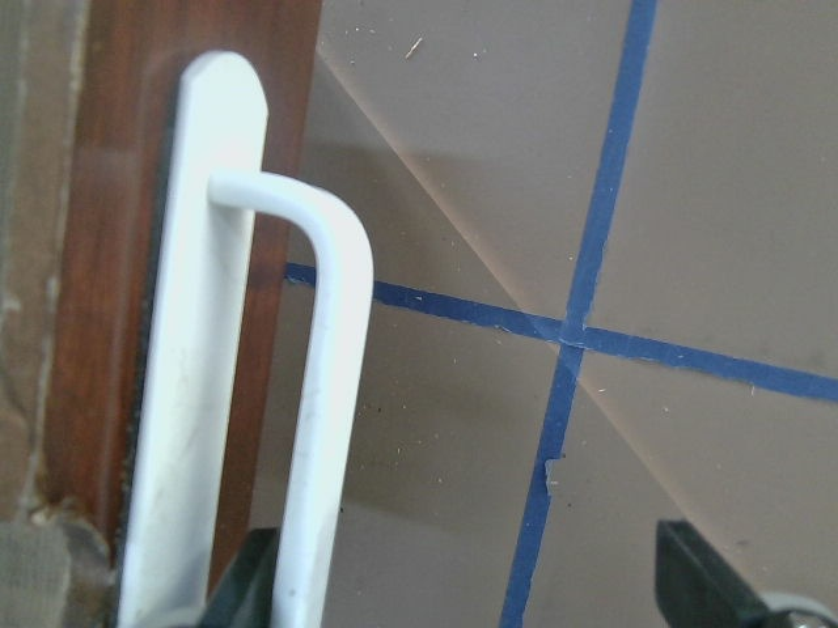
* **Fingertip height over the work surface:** 0.106 m
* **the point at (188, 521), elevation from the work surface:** 0.151 m
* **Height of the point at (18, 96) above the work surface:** 0.180 m
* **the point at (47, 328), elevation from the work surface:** 0.178 m
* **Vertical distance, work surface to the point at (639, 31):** 0.000 m
